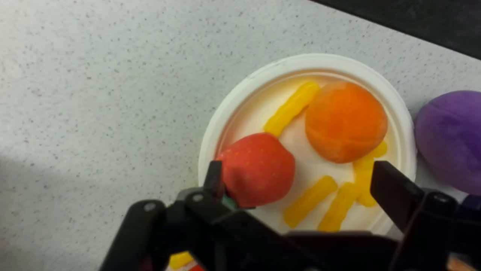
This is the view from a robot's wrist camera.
1. What distance separates the red strawberry-like toy at (x=259, y=171) from the purple toy at (x=451, y=139)? Report lengths in millimeters.
133 millimetres.
2. How far from the camera would you say the white plate at (x=225, y=112) is? Report lengths in millimeters.
202 millimetres.
3. I need the width of the orange toy at (x=346, y=122). Report lengths in millimeters.
52 millimetres.
